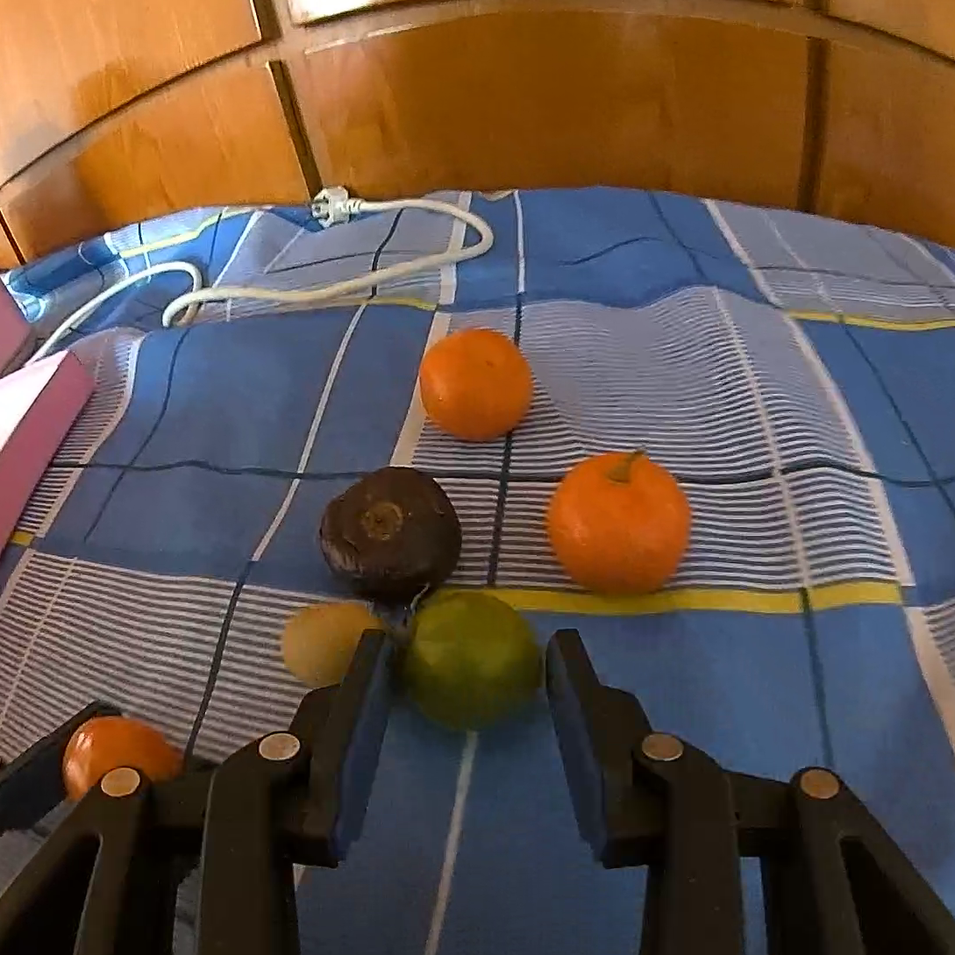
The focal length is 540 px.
Is the green fruit @ (473,665) narrow enough for a parallel gripper with a 0.01 m stroke? True or false?
False
Camera directions only: what left/right, up/down and forward/back move takes the green fruit @ (473,665) to the dark brown fruit @ (390,535)? [metres]
Left 0.022 m / up 0.024 m / forward 0.036 m
